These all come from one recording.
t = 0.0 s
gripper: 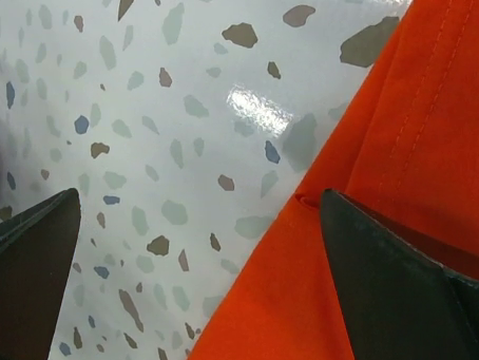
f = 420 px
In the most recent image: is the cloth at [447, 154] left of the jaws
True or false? False.
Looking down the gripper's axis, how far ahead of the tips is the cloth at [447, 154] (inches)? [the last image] 0.3 in.
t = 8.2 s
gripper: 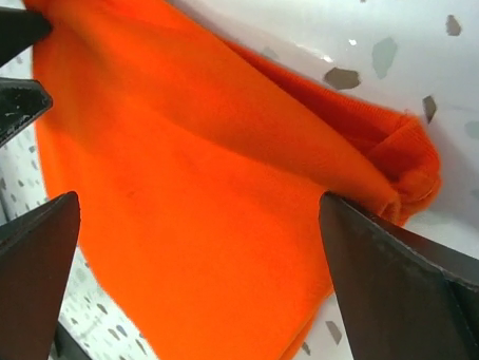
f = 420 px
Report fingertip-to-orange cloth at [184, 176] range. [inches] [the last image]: 2.0 in.
